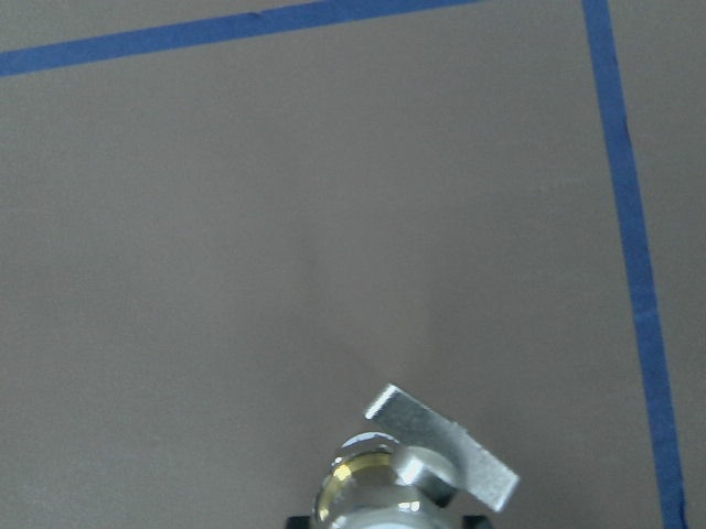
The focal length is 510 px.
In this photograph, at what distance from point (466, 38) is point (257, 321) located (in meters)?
0.15

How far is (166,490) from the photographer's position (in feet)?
0.72

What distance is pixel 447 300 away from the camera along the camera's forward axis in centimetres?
22.0

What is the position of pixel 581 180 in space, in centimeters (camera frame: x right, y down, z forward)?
(9.8, -3.7, 22.0)

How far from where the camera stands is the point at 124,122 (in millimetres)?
221

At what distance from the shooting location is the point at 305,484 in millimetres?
220

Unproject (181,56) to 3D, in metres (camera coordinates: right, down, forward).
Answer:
(-0.075, -0.092, 0.223)

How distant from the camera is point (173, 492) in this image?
22.1 centimetres

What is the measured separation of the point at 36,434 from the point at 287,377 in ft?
0.37

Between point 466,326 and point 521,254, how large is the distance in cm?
3.9

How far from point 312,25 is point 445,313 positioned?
139 mm

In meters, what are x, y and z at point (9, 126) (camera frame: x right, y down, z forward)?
(-0.150, -0.061, 0.222)

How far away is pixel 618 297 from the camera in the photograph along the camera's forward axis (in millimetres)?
220

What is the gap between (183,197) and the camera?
0.22 m

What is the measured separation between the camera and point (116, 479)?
22.1cm

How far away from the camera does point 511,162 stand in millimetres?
220

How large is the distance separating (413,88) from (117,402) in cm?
18.6

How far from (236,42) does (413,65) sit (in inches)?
3.07
